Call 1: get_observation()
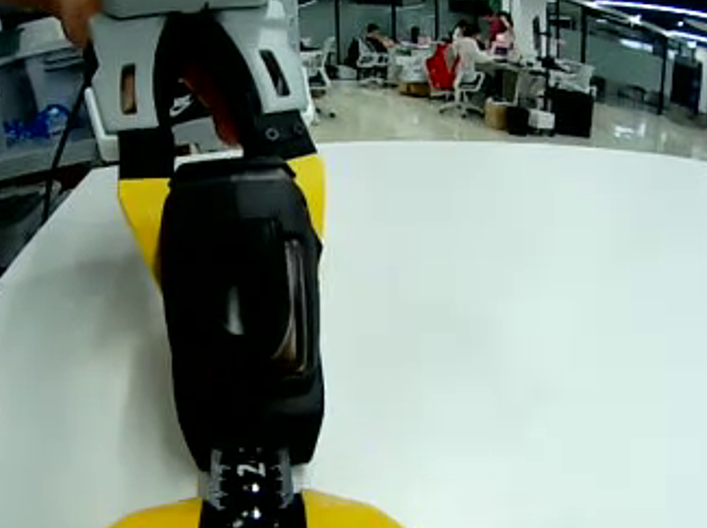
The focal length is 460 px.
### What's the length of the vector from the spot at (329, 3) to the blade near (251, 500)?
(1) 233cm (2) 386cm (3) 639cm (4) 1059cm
(3)

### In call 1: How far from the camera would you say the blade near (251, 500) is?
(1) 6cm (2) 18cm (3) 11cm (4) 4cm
(3)

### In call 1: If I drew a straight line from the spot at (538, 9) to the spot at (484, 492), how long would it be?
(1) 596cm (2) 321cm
(1)

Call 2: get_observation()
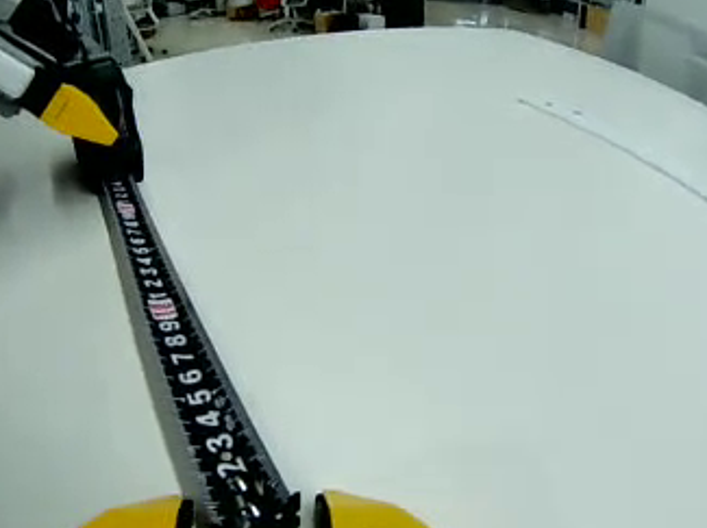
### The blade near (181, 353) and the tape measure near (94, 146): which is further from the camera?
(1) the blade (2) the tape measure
(2)

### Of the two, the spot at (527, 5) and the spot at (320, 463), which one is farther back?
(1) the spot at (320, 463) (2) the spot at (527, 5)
(2)

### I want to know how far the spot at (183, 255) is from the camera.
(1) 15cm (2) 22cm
(2)

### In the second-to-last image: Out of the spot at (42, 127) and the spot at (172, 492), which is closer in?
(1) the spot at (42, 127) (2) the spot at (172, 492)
(2)

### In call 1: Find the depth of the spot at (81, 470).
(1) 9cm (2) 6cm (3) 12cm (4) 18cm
(3)

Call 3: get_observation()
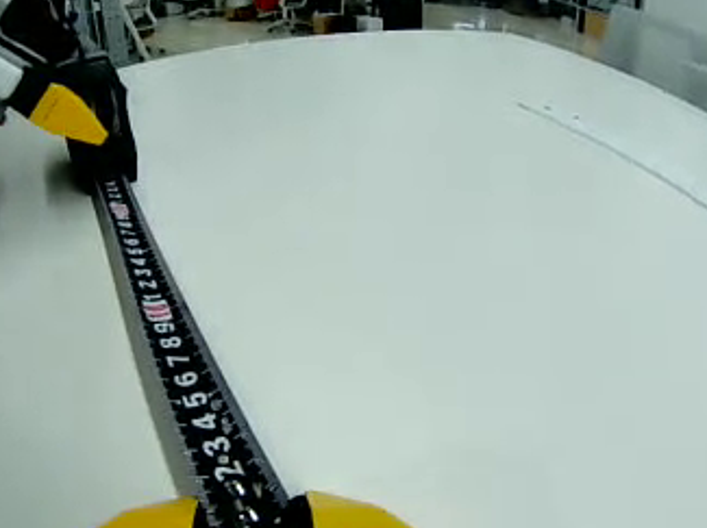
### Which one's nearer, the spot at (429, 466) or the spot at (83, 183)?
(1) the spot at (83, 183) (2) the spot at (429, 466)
(2)

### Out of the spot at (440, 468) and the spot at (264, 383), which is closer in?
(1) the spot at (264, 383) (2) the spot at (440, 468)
(2)

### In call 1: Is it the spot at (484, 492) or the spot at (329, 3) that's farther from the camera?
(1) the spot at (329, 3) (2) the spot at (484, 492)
(1)

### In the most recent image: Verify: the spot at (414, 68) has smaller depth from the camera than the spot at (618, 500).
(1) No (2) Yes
(1)

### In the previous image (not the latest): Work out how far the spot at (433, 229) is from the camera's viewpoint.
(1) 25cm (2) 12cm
(1)

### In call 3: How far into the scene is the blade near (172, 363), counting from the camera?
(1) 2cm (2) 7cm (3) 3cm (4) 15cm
(4)

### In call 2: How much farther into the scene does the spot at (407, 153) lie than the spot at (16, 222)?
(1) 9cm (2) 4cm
(1)

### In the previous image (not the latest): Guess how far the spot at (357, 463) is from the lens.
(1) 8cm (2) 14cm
(2)

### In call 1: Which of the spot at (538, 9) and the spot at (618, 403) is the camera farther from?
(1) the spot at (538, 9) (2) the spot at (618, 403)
(1)

